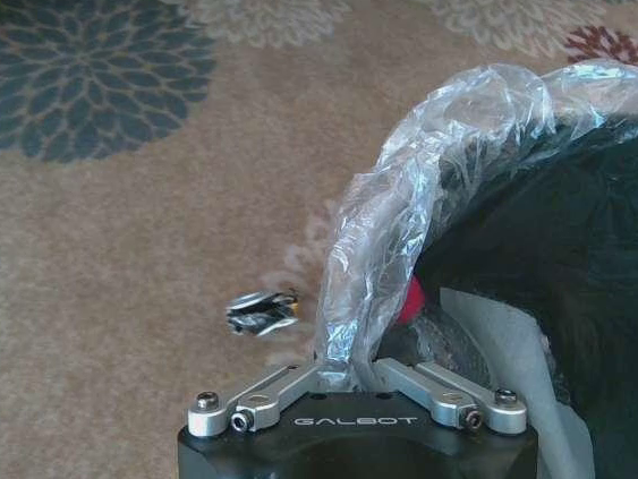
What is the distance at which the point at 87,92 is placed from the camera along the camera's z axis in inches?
24.67

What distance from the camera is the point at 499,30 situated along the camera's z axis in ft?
2.756

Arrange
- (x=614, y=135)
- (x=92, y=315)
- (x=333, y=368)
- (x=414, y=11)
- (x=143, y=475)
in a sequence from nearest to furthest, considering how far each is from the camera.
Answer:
1. (x=333, y=368)
2. (x=614, y=135)
3. (x=143, y=475)
4. (x=92, y=315)
5. (x=414, y=11)

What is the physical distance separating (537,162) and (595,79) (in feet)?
0.128

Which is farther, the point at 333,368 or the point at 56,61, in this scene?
the point at 56,61

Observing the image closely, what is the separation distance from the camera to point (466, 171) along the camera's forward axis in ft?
0.584

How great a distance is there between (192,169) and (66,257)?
0.187 metres

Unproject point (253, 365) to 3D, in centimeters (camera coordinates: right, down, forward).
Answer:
(-7.2, 13.8, 48.6)

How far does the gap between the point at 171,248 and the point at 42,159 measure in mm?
211

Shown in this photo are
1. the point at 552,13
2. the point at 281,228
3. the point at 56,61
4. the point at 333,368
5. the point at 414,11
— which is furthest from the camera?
the point at 552,13

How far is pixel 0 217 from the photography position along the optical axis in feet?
1.710

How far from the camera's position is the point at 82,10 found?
69.9 centimetres

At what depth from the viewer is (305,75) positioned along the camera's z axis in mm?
708

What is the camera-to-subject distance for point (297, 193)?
0.601 meters

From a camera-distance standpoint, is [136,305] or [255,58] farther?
[255,58]

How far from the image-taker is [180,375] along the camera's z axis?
47.0cm

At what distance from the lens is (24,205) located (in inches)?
20.97

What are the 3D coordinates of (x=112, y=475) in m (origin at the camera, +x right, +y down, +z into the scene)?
(-0.197, 0.226, 0.417)

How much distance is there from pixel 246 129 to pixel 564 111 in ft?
1.681

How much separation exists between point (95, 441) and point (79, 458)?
19mm

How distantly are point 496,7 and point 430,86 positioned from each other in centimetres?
29.2

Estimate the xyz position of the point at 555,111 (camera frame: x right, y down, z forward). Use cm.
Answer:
(9.5, -5.1, 17.9)

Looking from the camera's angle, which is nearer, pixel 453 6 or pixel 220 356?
pixel 220 356
